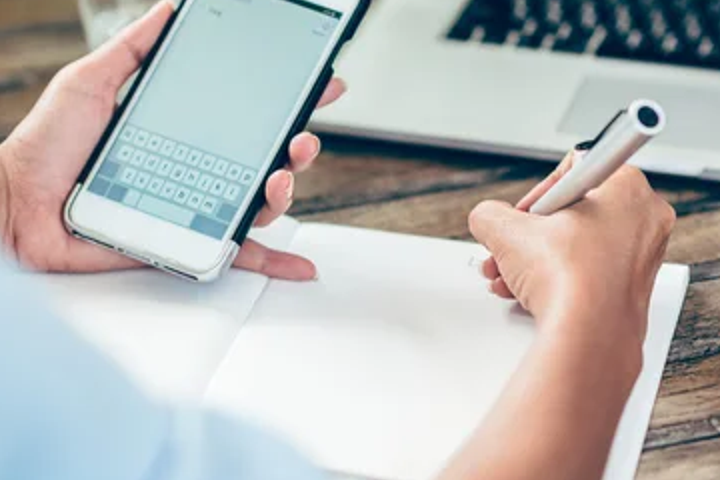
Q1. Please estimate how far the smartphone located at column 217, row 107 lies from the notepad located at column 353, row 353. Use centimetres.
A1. 12.1 cm

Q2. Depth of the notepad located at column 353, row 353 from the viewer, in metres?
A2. 0.873 m

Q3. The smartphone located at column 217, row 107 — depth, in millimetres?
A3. 922 mm

